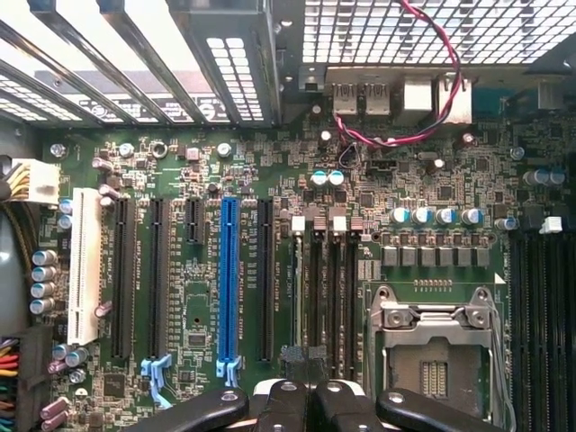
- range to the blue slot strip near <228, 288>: 8 inches
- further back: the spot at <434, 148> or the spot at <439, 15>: the spot at <434, 148>
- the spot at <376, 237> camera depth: 8 inches
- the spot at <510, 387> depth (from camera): 8 inches
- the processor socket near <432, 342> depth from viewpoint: 8 inches
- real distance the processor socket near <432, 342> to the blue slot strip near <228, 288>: 5 inches
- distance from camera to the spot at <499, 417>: 8 inches
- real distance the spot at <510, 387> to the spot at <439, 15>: 8 inches
